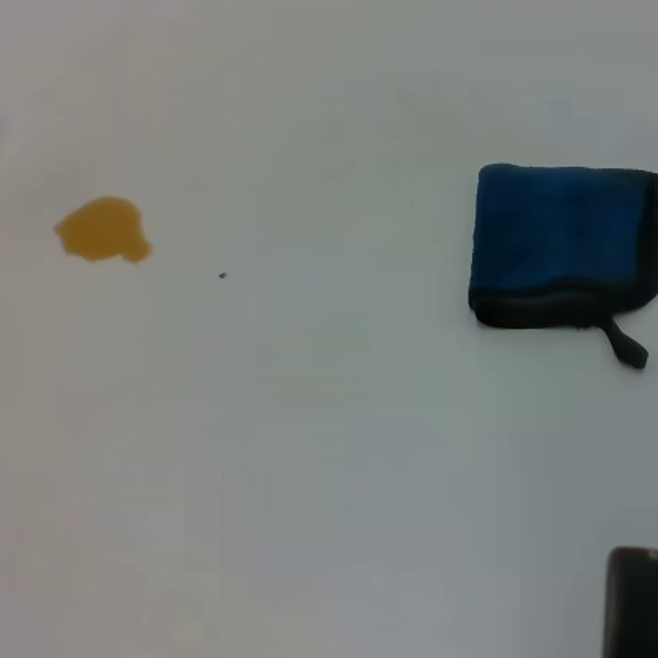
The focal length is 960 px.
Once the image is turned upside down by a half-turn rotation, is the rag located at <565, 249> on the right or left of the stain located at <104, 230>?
left
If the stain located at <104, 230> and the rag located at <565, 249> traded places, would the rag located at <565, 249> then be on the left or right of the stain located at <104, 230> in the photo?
left
